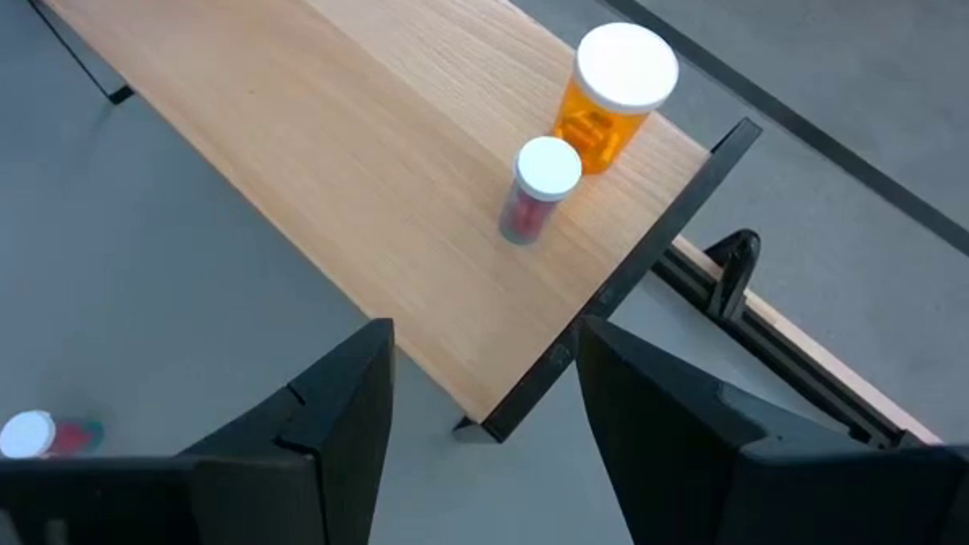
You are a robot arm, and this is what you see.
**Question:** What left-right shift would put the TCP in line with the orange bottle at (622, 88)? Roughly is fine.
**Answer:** 0.06 m right

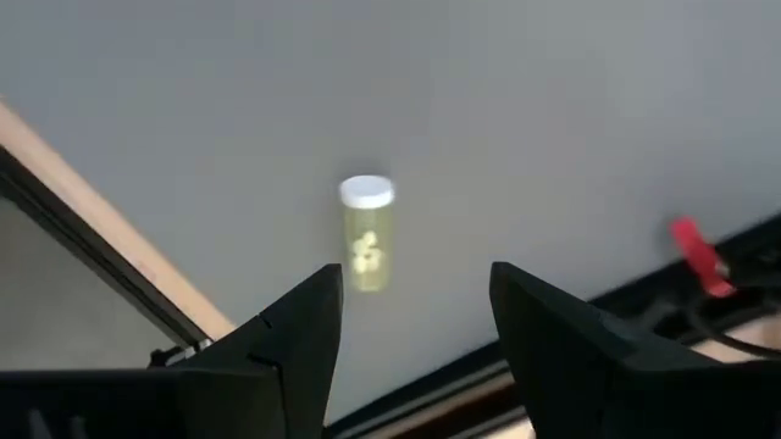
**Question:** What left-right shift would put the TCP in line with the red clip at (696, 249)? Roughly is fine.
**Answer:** 0.17 m right

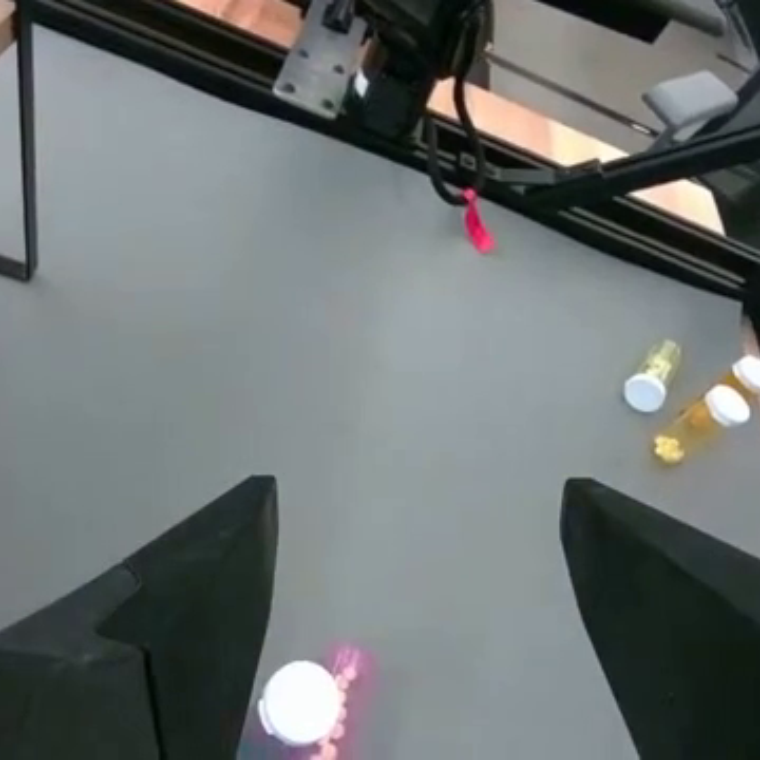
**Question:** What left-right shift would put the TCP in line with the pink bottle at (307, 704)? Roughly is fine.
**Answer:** 0.03 m left

